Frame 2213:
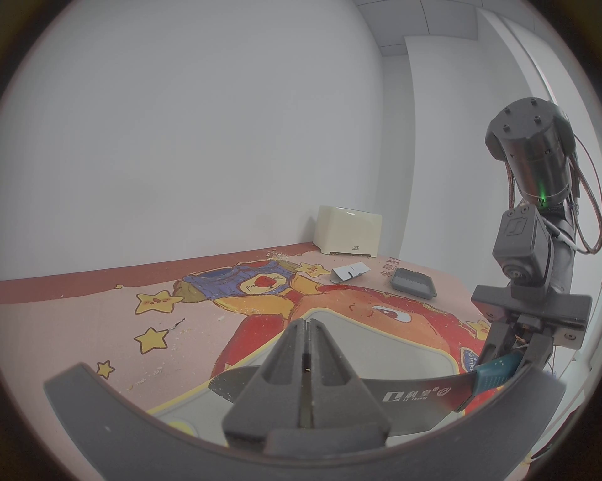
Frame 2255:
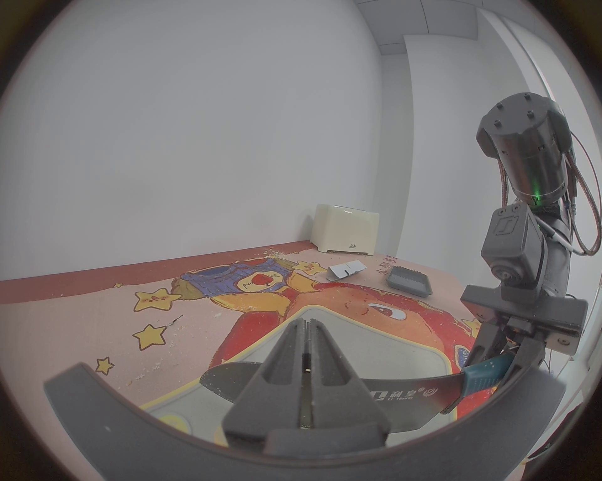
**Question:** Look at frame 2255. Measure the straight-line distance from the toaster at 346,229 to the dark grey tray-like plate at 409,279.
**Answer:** roughly 10 in

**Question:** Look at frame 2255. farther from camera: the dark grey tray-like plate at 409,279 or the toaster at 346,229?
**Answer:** the toaster

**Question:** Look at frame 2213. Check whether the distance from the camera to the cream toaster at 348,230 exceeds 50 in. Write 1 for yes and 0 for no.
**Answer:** 0

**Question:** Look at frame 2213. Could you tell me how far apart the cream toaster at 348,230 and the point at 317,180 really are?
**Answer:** roughly 10 in

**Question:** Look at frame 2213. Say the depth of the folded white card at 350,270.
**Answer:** roughly 14 in

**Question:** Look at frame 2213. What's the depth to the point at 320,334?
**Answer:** roughly 3 in

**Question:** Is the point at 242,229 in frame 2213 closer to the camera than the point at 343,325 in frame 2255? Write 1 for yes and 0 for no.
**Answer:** 0

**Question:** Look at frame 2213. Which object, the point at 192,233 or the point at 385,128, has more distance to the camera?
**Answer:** the point at 385,128

